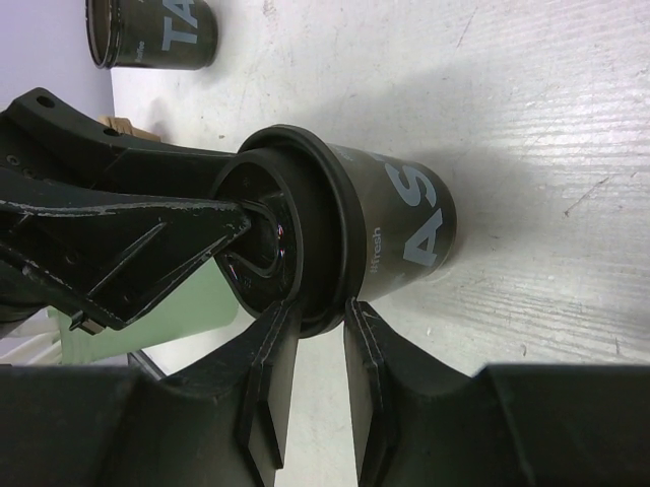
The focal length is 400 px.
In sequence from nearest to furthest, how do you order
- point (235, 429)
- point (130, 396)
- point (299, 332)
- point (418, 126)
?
point (130, 396) → point (235, 429) → point (299, 332) → point (418, 126)

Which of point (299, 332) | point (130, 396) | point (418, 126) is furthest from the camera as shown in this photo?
point (418, 126)

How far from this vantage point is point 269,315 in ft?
0.408

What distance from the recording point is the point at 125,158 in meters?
0.195

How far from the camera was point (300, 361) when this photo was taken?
1.095 feet

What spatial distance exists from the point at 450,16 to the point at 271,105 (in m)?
0.166

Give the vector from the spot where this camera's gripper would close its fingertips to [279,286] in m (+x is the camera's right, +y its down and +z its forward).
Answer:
(-0.015, 0.000, 0.016)

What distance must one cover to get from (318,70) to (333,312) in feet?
0.650

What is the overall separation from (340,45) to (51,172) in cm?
18.6

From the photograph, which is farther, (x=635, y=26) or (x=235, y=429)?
(x=635, y=26)

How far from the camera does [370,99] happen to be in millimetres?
248

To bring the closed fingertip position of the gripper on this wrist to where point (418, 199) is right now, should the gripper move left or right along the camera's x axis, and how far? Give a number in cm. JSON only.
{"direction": "right", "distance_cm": 4.6}

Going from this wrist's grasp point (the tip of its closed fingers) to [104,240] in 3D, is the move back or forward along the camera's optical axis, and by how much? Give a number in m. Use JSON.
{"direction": "forward", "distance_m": 0.021}

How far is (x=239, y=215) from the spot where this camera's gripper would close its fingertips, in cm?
4.7

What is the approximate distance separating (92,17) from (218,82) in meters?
0.120

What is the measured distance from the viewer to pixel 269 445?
0.093m

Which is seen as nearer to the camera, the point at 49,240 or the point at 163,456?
the point at 163,456

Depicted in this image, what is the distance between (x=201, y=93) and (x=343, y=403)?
33.8cm

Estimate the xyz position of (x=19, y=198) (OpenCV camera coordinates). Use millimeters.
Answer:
(-115, -17, 150)

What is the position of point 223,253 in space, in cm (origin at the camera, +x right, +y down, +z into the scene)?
(-4.5, 0.5, 18.2)

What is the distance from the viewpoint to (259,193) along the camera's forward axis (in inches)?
6.45

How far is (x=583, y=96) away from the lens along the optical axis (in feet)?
0.528

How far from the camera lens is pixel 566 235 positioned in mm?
171

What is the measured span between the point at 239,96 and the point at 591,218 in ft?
0.995

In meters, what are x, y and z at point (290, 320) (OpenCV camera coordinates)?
(-0.010, 0.025, 0.127)

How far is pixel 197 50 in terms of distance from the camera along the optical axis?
14.68 inches

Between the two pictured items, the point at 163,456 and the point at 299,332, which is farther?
the point at 299,332
